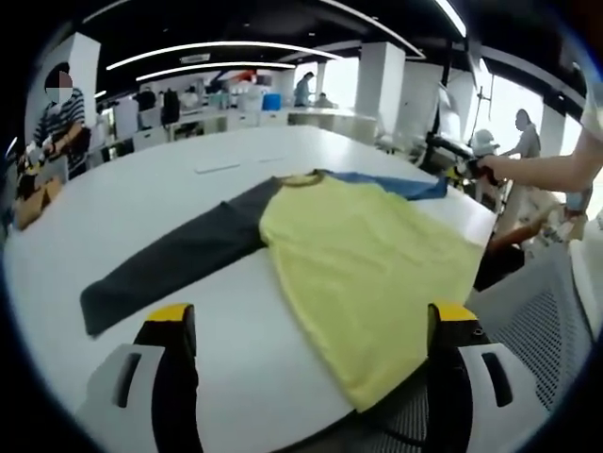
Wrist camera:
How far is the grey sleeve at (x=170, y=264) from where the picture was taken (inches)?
8.6 in

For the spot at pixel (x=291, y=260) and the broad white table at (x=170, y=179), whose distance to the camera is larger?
the broad white table at (x=170, y=179)

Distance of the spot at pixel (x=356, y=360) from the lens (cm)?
15.1 cm

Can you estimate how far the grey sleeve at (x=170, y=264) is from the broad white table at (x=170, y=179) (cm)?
32.7 cm

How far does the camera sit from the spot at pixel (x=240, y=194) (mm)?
386 mm

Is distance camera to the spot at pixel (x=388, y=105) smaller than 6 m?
yep

